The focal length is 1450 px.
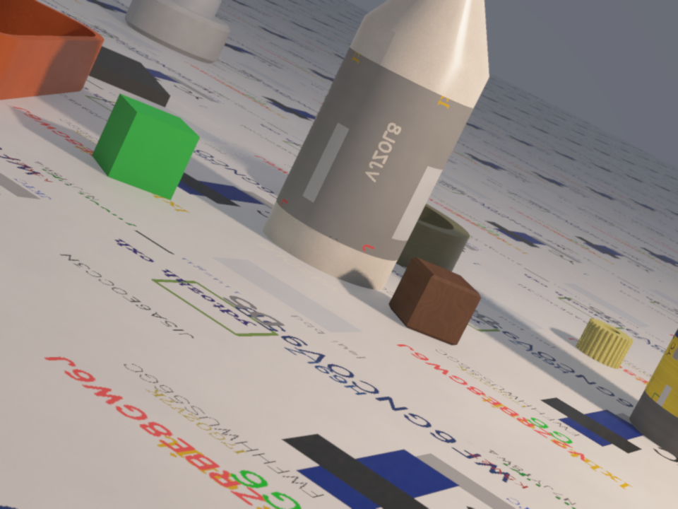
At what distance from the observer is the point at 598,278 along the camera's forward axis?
3.535 feet

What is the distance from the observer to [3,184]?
52.4 centimetres

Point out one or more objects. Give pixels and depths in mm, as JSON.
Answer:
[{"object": "cube", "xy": [145, 147], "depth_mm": 618}]

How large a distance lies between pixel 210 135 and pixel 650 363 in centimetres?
28.7

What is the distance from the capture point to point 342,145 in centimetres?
63.2

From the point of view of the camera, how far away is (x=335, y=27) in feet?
9.818

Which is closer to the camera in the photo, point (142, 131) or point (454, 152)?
point (142, 131)

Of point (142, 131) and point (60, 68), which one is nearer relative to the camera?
point (142, 131)

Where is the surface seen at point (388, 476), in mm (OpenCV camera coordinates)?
(14, 63, 415)

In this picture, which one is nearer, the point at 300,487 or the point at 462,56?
the point at 300,487

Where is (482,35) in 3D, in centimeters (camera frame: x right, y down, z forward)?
(6.3, -9.6, 63.7)

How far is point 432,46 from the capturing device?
0.620 meters

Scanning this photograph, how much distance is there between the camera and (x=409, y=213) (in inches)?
25.41

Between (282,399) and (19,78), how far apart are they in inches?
11.87

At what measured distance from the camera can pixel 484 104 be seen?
9.331ft

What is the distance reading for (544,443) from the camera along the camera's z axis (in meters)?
0.533

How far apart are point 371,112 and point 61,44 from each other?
0.589ft

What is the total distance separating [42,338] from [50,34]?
45.6 cm
